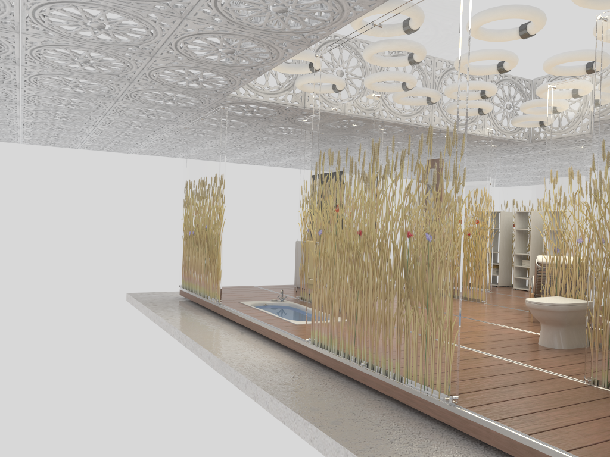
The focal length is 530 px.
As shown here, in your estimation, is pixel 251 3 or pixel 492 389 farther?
pixel 251 3

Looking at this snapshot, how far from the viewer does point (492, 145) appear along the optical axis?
9.30 meters

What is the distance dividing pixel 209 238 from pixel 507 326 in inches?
154

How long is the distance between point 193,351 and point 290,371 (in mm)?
1457

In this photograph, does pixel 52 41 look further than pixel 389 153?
Yes

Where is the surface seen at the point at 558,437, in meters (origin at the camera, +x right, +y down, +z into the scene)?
(1.31, 1.08, 2.73)

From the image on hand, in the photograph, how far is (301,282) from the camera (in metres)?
7.51

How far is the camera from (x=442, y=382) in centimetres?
321

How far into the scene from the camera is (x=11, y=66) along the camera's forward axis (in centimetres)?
610

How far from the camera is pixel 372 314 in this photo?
386cm

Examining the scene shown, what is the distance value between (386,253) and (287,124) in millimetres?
5739

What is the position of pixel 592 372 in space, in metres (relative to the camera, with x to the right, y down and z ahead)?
(2.00, 1.00, 3.68)

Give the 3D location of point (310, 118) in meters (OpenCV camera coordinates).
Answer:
(0.07, -1.55, 7.41)

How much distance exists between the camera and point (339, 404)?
3.63 meters

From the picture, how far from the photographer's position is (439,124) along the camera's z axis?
130 inches

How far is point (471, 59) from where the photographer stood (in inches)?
236

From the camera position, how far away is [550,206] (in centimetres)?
543

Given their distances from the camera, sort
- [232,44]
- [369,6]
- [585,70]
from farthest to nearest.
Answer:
[585,70], [232,44], [369,6]

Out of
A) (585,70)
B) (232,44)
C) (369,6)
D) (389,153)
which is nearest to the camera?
(389,153)

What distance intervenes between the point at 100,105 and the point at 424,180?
20.5ft

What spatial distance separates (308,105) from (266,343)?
3875 millimetres

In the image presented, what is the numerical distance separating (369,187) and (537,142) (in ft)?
24.2

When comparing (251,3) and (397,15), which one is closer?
(397,15)
